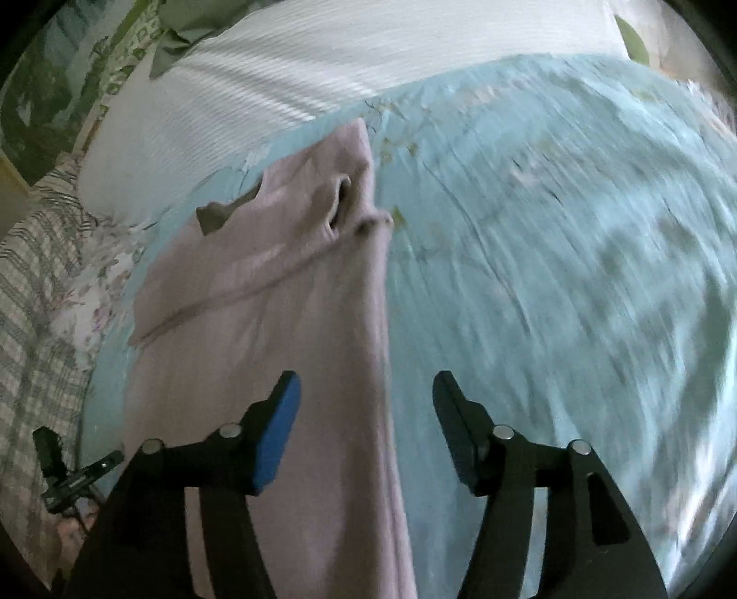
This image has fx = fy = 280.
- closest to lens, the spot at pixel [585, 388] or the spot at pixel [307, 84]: The spot at pixel [585, 388].
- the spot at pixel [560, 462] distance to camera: 6.1 centimetres.
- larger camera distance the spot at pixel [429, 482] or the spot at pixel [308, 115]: The spot at pixel [308, 115].
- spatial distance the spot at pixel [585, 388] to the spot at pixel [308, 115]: 52.8 centimetres.
